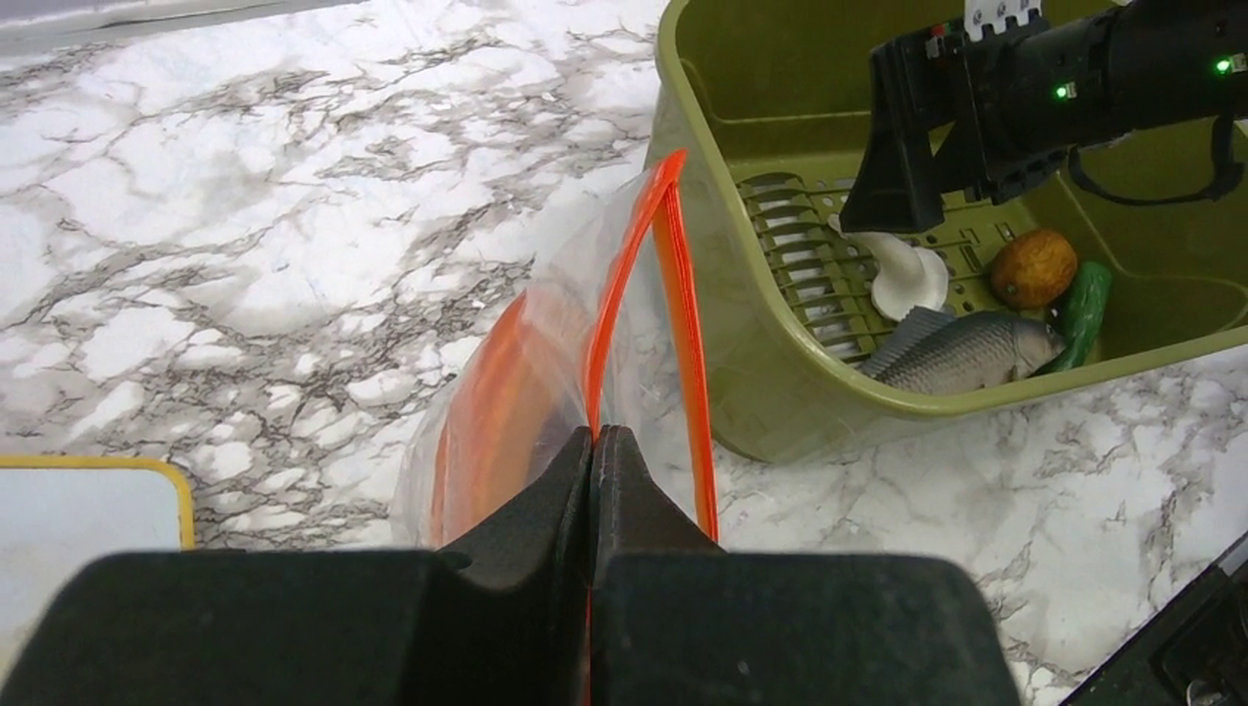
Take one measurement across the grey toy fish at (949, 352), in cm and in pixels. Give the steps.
Real size ~ 12.3 cm
Edges: (880, 348), (1052, 358)
Size in the image = sqrt((1052 - 880)**2 + (358 - 348)**2) = 172 px
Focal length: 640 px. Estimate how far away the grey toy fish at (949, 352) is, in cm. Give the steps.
Distance = focal length * real size / size in the image = 640 * 12.3 / 172 = 45.8 cm
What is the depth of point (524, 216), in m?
0.467
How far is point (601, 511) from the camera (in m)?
0.096
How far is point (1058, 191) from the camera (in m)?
0.512
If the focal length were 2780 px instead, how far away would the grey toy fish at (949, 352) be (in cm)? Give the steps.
Distance = focal length * real size / size in the image = 2780 * 12.3 / 172 = 198.8 cm
